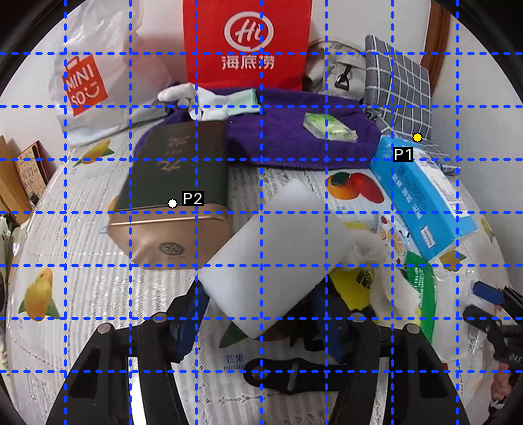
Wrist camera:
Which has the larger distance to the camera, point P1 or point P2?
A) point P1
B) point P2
A) point P1
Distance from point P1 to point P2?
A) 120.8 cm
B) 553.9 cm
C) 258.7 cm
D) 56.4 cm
D) 56.4 cm
